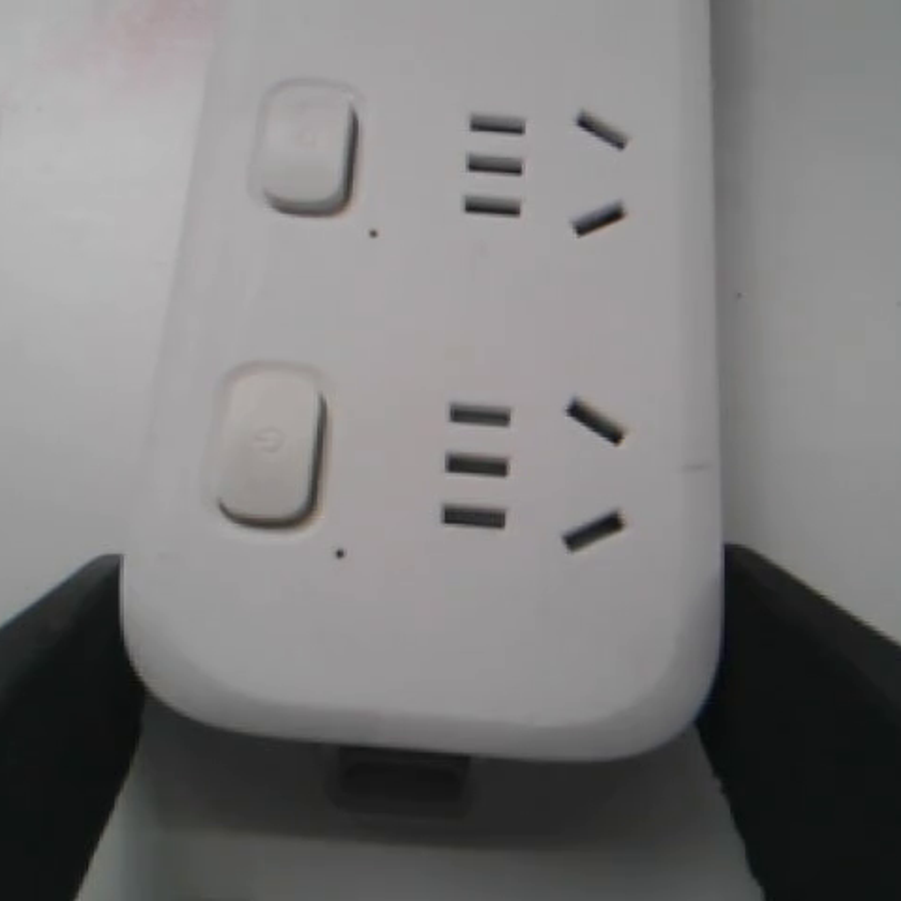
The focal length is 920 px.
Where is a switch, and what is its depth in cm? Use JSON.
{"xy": [308, 130], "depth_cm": 11.3}
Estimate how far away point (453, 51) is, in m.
0.118
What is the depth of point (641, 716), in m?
0.095
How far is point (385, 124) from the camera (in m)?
0.114
